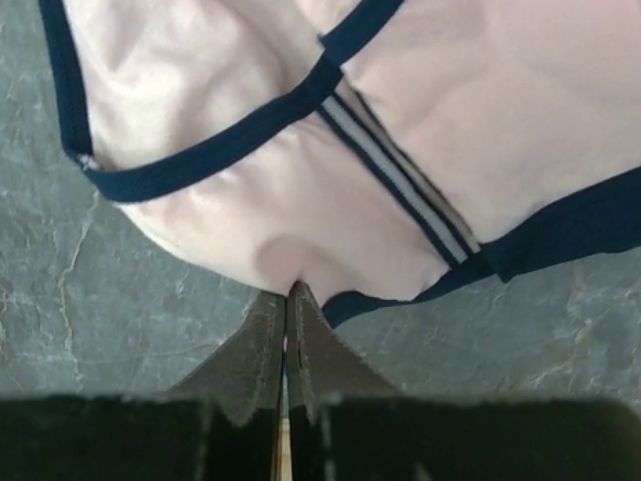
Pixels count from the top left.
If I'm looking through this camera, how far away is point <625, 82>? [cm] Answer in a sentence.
In camera coordinates, point <625, 82> has a depth of 12.3 centimetres.
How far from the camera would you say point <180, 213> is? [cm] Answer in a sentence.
From where the picture was taken, point <180, 213> is about 12.8 centimetres away.
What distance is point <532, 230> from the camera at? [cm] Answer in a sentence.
Point <532, 230> lies at roughly 15.0 centimetres from the camera.
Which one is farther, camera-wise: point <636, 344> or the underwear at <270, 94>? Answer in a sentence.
Of point <636, 344> and the underwear at <270, 94>, the one farther from the camera is point <636, 344>.
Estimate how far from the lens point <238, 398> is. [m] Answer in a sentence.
Point <238, 398> appears at a camera distance of 0.073 metres.
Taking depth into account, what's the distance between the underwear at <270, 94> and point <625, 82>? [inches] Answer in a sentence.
Between the underwear at <270, 94> and point <625, 82>, the distance is 3.3 inches.
